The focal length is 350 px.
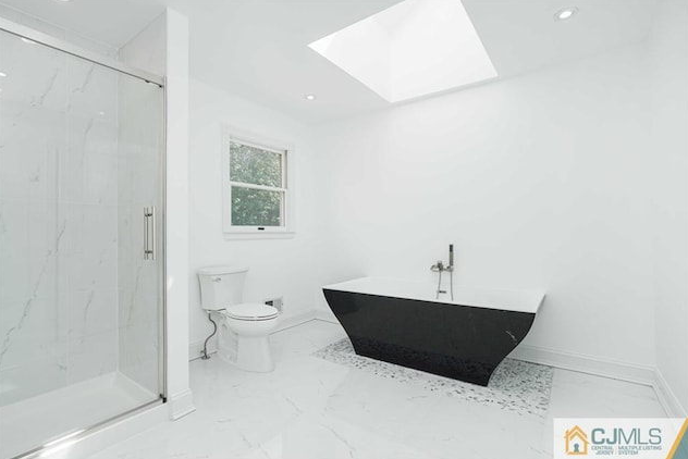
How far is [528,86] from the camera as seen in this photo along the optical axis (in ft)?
9.57

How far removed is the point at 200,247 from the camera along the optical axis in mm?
3049

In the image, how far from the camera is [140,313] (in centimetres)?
230

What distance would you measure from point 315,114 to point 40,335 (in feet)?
9.99

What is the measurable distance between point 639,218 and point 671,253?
558 mm

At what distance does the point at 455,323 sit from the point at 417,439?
0.80 metres

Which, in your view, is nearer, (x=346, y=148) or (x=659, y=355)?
(x=659, y=355)

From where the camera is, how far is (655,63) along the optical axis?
2272mm

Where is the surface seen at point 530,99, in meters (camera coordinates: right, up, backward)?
(1.55, 1.08, -2.91)

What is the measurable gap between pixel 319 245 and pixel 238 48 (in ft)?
7.63

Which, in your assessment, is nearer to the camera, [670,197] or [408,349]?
[670,197]

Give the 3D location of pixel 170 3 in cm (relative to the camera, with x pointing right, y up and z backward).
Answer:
(-102, 132, -205)

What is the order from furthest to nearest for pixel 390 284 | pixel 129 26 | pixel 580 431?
pixel 390 284, pixel 129 26, pixel 580 431

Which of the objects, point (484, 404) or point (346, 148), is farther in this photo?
point (346, 148)

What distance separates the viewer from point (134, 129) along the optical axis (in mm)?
2286

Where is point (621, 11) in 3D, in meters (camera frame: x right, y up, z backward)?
(1.69, 1.33, -2.14)

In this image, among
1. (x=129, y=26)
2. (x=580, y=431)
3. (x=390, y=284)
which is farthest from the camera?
(x=390, y=284)

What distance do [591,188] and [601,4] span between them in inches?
48.3

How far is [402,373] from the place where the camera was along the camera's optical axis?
264 centimetres

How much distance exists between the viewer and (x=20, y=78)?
6.72ft

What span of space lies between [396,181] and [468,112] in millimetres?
934

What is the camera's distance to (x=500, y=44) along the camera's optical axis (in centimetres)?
248

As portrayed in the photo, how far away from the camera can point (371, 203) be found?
3839mm
